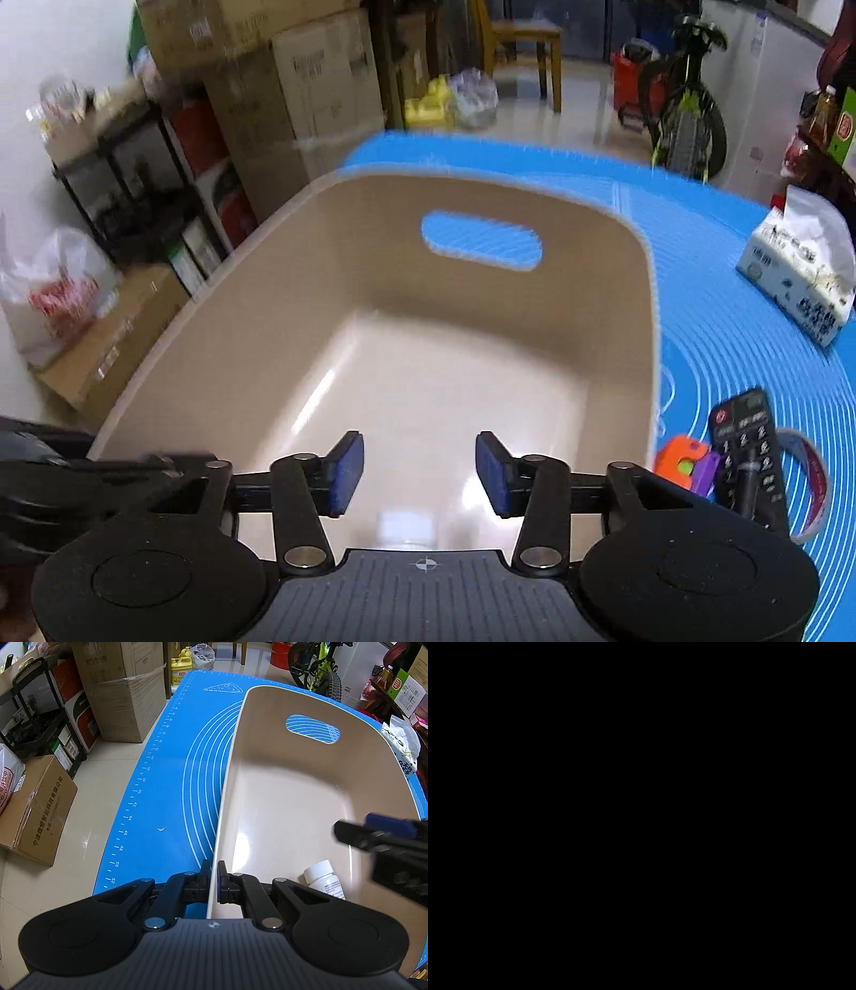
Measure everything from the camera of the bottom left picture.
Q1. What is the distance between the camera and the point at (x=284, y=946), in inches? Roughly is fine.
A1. About 2 in

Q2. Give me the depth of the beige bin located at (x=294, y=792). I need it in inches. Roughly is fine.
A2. About 11 in

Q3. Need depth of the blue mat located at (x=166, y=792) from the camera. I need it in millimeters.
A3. About 253 mm

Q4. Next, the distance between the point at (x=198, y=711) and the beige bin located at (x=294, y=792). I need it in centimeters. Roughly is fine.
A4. About 23 cm

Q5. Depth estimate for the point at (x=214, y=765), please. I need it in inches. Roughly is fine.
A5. About 11 in

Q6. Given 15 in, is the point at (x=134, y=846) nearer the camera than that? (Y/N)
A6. Y

